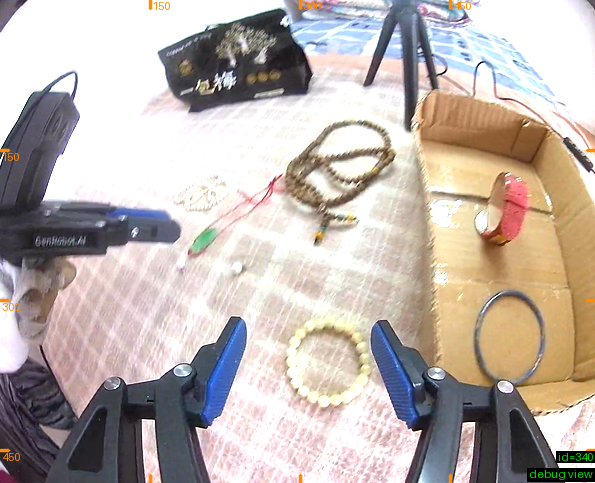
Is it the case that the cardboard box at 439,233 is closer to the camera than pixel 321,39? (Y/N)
Y
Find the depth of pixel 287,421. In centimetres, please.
The depth is 13.8 centimetres.
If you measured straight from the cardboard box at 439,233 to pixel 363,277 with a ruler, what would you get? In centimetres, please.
Somewhere around 7.2 centimetres.
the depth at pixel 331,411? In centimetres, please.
It's roughly 13.7 centimetres from the lens.
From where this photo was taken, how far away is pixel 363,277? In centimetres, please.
18.0 centimetres or so.
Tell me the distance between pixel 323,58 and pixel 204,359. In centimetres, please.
approx 54.1 centimetres
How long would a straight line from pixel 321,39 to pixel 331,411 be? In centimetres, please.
They're about 79.4 centimetres apart.
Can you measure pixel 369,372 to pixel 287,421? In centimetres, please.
That's roughly 6.5 centimetres.
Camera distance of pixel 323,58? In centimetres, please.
It's 41.6 centimetres away.
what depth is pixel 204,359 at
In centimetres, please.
That's 8.1 centimetres.
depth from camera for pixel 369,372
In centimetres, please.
Close to 14.5 centimetres.
